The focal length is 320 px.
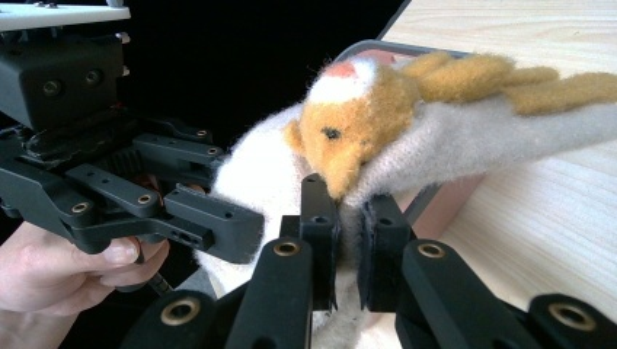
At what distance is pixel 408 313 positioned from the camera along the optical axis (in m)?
0.07

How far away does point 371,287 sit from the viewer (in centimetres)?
7.7

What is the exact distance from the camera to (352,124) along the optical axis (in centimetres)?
8.9

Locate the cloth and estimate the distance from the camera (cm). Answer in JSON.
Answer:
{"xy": [348, 211], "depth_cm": 9.0}

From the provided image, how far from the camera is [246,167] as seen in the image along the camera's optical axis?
4.81 inches

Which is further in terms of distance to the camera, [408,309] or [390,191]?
[390,191]

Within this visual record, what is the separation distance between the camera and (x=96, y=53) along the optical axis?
15.6 cm

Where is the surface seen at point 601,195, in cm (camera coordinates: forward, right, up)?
(23.9, 22.3, -1.6)

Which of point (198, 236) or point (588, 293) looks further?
point (588, 293)

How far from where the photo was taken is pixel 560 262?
235 millimetres

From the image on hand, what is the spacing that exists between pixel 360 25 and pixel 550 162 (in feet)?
2.05

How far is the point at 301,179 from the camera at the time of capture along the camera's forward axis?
10.9 cm

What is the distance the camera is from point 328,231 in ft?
0.24

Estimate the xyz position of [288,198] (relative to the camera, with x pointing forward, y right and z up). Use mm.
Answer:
(110, -7, -8)

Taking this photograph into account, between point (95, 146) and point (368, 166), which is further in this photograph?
point (95, 146)

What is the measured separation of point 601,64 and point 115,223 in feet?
1.27

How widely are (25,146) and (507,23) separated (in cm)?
44.0

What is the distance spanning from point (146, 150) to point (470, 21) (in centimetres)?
40.4
